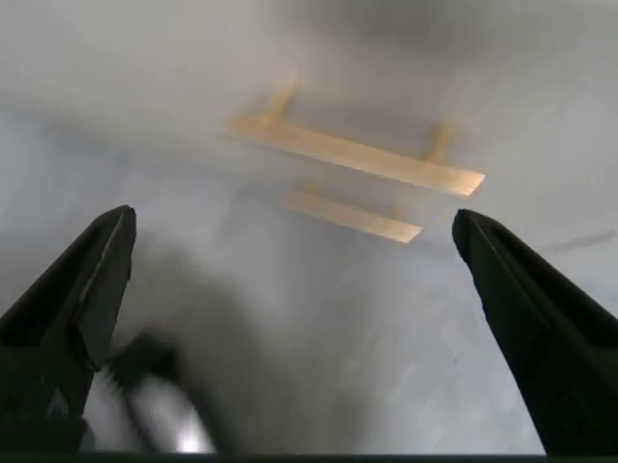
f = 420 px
Length of the straight line joining the surface at (188, 310) and the surface at (576, 183)? Report lengths in cm.
=> 56.6 centimeters
How far from the camera would you say the surface at (567, 181) is? Report lengths in cm.
=> 26.6 centimeters
does the surface at (52, 61) sit closer to the lens than the surface at (188, 310) does
=> yes
The surface at (10, 170) and the surface at (576, 183): which one is nearer to the camera?
=> the surface at (576, 183)
In this picture, how far from the camera is the surface at (407, 59)? Report lengths in cm.
=> 19.3 centimeters
Quick one: depth of the surface at (425, 345)? Report lengths in cm.
=> 62.9 centimeters
